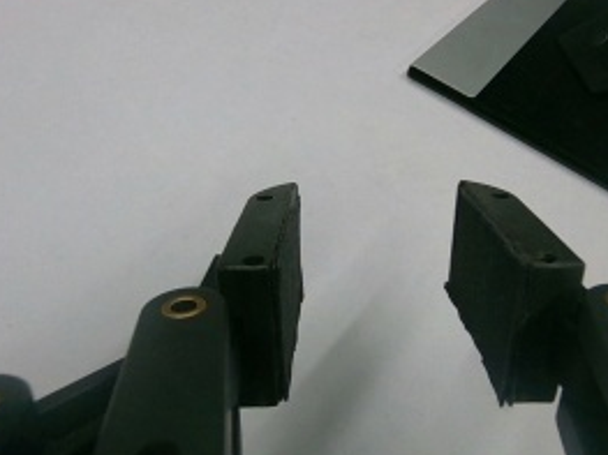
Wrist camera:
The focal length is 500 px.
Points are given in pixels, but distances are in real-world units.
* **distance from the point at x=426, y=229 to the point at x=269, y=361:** 0.087 meters
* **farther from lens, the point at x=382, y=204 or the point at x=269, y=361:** the point at x=382, y=204
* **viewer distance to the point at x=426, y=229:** 0.156 meters
